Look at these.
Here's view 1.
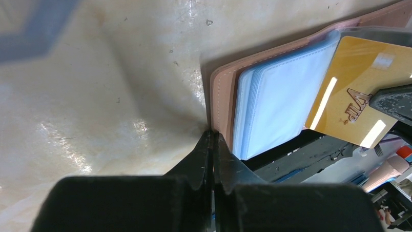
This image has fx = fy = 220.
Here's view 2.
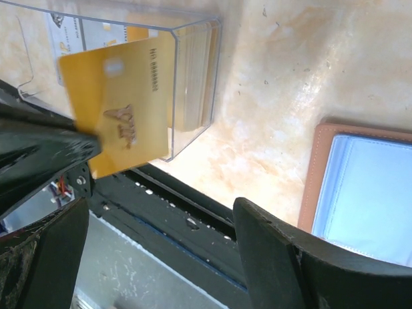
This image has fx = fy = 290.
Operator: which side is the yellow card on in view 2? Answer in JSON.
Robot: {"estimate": "left"}
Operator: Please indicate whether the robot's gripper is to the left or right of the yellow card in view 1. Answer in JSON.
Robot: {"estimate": "left"}
